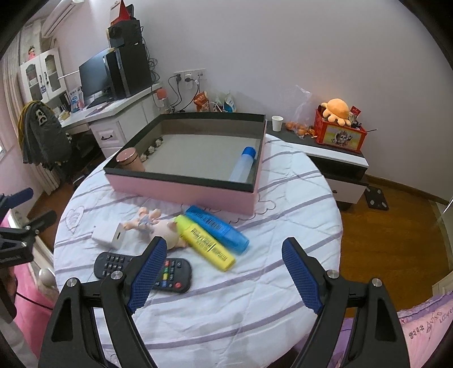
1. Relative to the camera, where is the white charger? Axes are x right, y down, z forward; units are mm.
(-171, 64, 215)
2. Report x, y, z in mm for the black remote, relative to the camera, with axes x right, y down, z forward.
(-60, 97, 184)
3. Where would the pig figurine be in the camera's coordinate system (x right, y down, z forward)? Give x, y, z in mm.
(-76, 41, 204)
